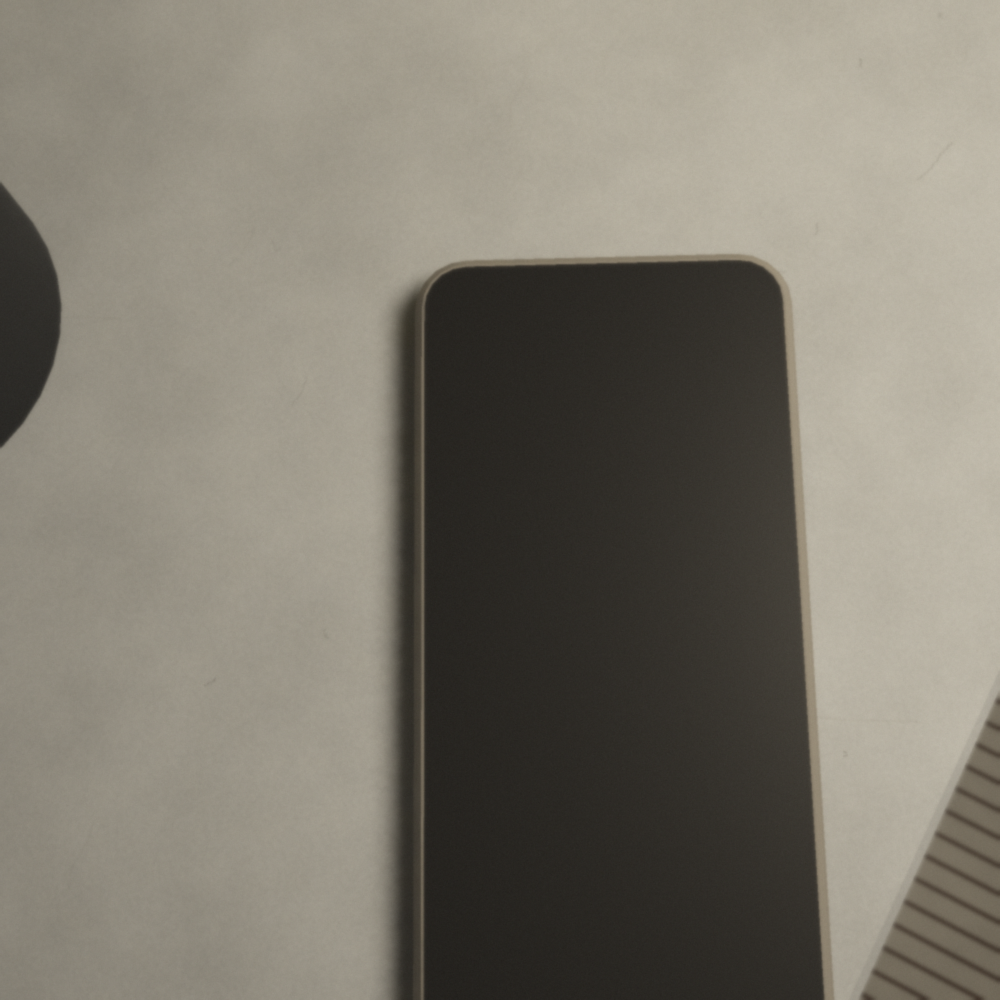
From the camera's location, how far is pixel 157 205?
12.59 inches

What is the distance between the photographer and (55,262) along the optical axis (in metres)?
0.32

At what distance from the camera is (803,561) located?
0.29m

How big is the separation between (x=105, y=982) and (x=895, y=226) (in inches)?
8.35

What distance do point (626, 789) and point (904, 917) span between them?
3.102ft

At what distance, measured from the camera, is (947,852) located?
1.16 m

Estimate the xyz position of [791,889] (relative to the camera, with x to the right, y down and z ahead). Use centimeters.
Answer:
(5.2, 6.9, 27.4)

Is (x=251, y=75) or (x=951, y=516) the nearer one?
(x=951, y=516)

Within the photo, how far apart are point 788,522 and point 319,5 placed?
15.0 centimetres

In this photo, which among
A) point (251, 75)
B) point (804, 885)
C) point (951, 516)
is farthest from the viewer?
point (251, 75)

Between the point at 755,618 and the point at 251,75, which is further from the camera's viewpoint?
the point at 251,75

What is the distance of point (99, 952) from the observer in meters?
0.28

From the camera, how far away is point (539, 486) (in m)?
0.29

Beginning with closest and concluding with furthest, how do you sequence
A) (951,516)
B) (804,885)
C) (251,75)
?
(804,885), (951,516), (251,75)

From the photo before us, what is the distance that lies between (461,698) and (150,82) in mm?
148

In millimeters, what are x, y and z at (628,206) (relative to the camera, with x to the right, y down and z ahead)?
(26, -60, 316)

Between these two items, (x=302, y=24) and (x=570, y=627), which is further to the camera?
(x=302, y=24)

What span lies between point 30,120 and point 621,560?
0.515 feet

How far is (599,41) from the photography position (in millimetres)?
325

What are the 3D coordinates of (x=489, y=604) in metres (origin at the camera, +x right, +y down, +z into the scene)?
(-0.002, 0.020, 0.289)

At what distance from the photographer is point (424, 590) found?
290 mm

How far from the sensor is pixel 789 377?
0.30 metres

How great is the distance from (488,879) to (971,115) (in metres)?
0.18
